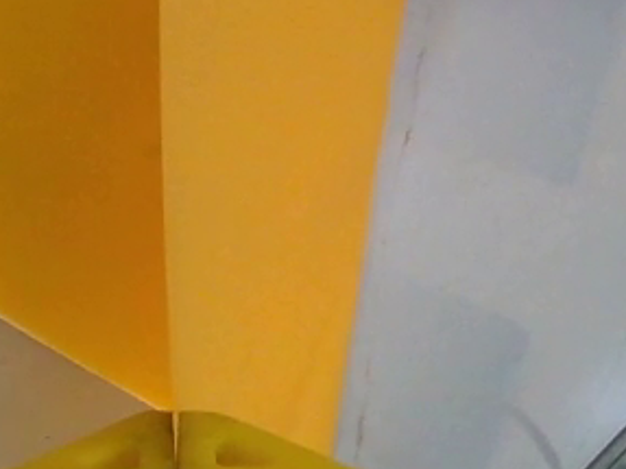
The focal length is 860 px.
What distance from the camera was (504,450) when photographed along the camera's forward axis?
0.321 m

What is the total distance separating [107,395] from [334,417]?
0.253 feet

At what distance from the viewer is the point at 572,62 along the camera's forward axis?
9.33 inches

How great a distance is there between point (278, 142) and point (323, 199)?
22mm

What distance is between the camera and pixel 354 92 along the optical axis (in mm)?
155

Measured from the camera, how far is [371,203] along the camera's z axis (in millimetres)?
175

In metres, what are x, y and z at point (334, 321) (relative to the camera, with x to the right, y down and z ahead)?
(0.004, 0.017, 0.181)

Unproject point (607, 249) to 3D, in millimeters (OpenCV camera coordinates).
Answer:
(105, 4, 335)

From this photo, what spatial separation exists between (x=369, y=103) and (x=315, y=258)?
0.031 m

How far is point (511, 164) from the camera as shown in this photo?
22.8 centimetres

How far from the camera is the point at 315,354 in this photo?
7.06 inches

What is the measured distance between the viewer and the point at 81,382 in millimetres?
124

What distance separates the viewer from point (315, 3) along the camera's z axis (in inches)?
5.35

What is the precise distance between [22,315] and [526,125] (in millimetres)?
156

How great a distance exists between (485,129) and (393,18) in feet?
0.193

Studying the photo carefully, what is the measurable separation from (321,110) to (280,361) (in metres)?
0.050

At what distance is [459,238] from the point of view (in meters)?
0.218

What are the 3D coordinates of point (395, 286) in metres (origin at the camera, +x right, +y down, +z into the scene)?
(0.018, 0.011, 0.198)
